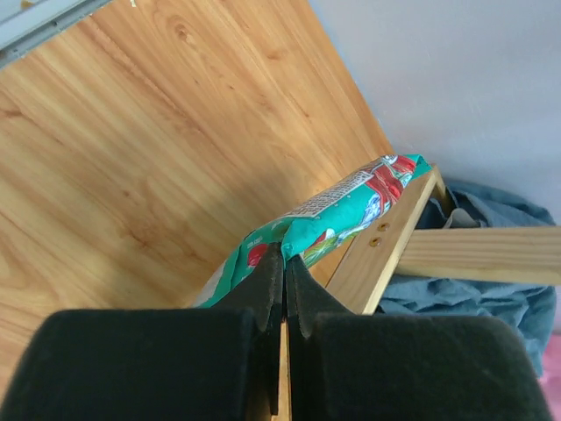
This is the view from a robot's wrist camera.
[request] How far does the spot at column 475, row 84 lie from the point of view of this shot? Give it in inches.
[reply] 12.8 in
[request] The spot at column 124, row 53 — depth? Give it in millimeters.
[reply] 214 mm
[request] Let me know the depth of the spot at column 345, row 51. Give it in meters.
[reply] 0.361 m
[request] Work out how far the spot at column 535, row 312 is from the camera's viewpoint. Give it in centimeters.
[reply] 40.8 cm
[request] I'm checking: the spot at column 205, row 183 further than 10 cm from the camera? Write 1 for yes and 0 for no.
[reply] 1
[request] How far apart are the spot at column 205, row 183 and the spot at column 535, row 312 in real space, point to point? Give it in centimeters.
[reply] 41.8 cm
